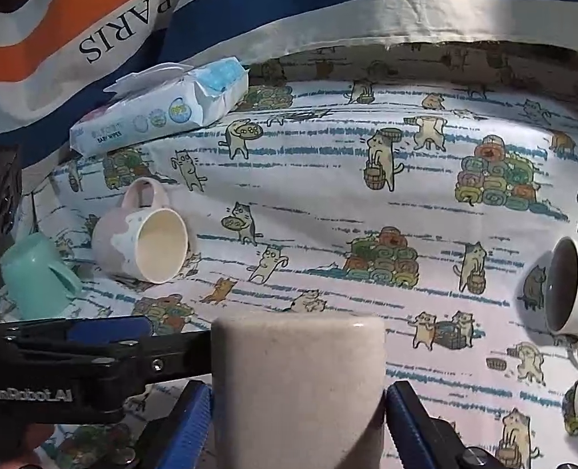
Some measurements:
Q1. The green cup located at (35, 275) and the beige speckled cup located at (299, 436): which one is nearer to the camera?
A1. the beige speckled cup

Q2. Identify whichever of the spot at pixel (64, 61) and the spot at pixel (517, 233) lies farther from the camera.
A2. the spot at pixel (64, 61)

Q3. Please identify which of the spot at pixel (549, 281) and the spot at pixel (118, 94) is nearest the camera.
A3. the spot at pixel (549, 281)

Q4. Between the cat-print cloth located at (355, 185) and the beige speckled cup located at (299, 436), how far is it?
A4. about 23.9 cm

